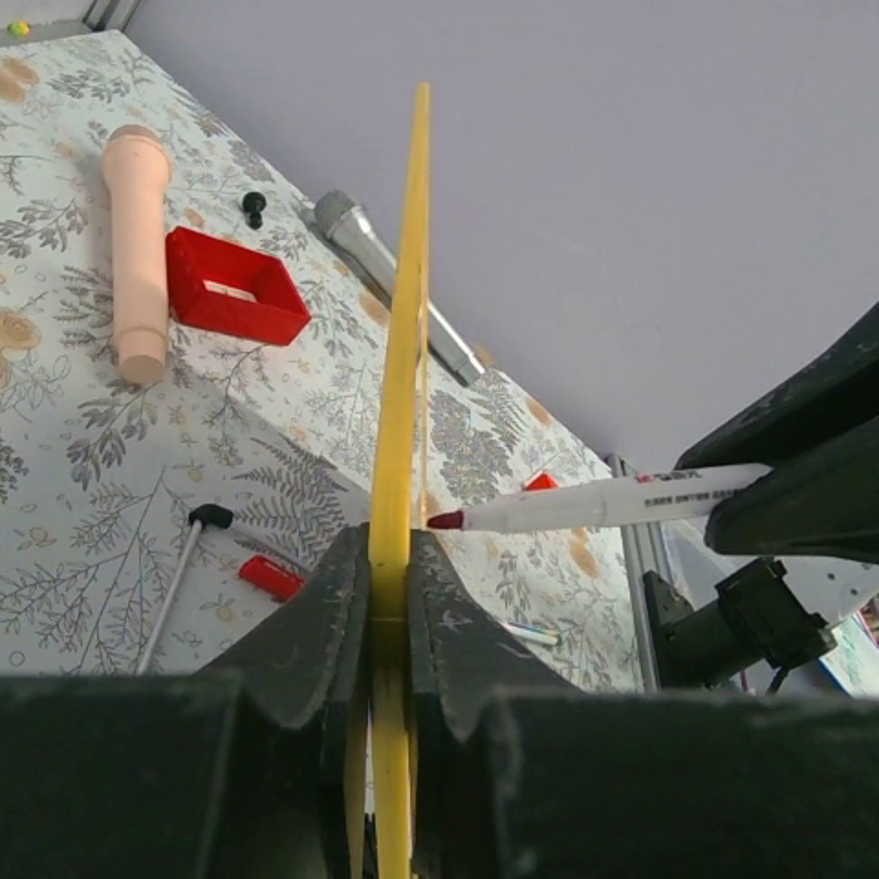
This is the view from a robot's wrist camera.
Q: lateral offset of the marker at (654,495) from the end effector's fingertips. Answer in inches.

2.1 in right, approximately.

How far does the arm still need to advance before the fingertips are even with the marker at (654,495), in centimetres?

Roughly 1.4 cm ahead of the tips.

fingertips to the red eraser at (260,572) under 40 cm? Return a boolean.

True

